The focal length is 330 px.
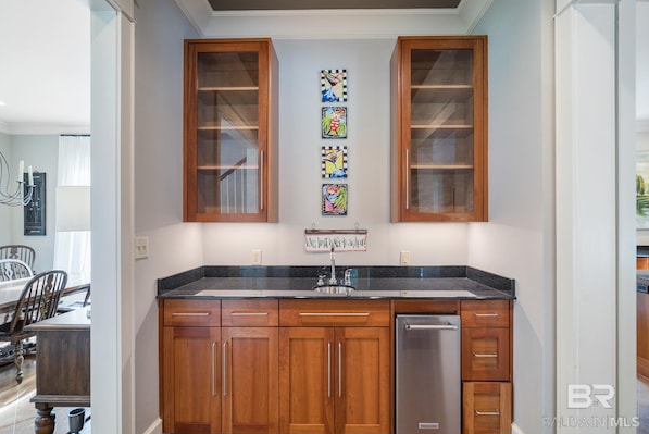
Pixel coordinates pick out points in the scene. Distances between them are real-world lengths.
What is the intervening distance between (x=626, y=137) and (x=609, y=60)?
37cm

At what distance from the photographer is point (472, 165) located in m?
2.27

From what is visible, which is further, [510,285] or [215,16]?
[215,16]

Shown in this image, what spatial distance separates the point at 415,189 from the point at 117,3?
1941 mm

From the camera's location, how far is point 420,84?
2320 millimetres

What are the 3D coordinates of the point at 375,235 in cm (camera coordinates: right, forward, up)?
(40, 262, -15)

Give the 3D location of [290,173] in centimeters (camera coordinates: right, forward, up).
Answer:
(-26, 264, 34)

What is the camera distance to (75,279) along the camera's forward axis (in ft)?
12.7

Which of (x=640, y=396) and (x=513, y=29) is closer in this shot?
(x=513, y=29)

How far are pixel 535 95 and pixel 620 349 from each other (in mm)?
1310

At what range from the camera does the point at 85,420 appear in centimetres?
211

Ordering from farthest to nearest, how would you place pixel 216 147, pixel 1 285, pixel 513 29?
pixel 1 285 > pixel 216 147 > pixel 513 29

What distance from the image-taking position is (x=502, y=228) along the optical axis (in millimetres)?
2067

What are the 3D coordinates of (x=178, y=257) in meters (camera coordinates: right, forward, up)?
(-0.99, 2.27, -0.27)

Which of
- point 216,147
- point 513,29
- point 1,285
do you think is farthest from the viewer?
point 1,285

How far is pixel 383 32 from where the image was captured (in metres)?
2.59

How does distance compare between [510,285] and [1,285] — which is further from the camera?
[1,285]

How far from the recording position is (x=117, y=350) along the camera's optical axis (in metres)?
1.62

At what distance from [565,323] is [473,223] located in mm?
1037

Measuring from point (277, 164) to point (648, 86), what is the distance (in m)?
4.29

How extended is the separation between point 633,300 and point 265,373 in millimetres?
1947

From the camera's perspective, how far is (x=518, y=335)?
188 centimetres

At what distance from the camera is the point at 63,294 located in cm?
322
